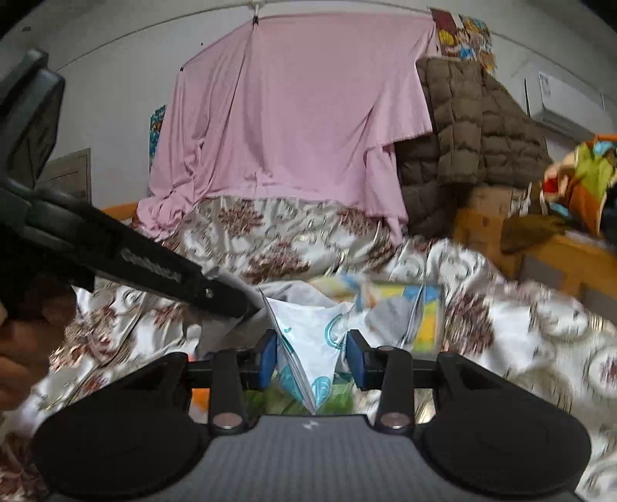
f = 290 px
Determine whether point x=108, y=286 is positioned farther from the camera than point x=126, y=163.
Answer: No
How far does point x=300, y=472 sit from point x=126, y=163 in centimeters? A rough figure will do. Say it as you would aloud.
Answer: One hundred sixty-seven centimetres
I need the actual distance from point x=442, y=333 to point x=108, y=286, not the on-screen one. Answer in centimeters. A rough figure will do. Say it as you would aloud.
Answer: Sixty-two centimetres
